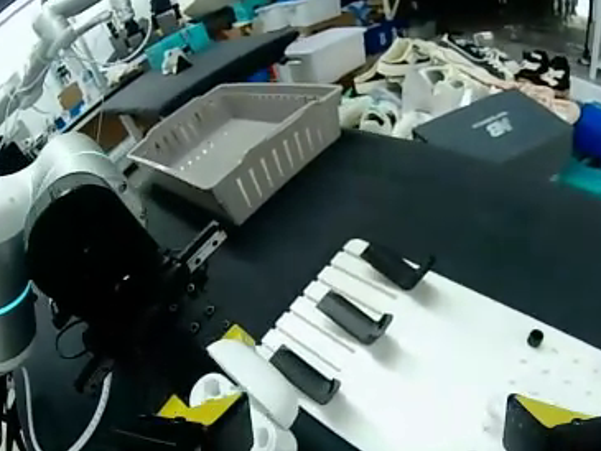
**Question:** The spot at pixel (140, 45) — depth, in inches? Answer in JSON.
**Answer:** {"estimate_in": 64.6}

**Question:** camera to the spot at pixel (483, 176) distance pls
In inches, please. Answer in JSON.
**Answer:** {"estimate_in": 14.4}

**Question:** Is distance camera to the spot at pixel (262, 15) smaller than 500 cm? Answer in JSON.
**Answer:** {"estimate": true}

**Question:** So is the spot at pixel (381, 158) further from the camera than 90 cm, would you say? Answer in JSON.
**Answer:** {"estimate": false}

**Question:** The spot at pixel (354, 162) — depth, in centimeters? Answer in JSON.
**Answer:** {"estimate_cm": 46.2}

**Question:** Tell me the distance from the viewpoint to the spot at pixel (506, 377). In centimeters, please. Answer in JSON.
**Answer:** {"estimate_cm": 20.1}

